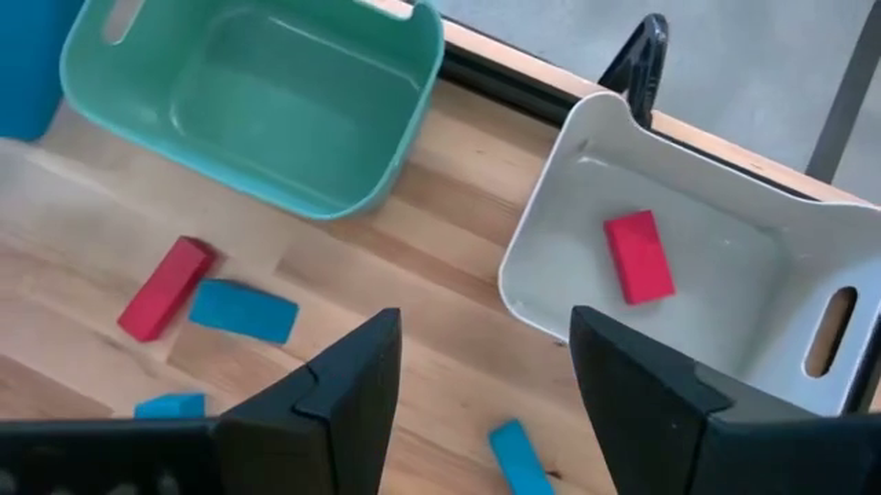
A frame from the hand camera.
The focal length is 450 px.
**Question:** Measuring sideways from the teal bin at (270,90), which edge of the frame, right or left, could a ruler reach only in the longest distance?
**Answer:** right

**Question:** To keep the part of the white bin at (766,248) in the shot while discarding one half, right or left, which half goes?
**Answer:** left

**Question:** Turning the photo upside down by spinning it 180 degrees, on which side would the teal bin at (270,90) appear, right or left?
**Answer:** right

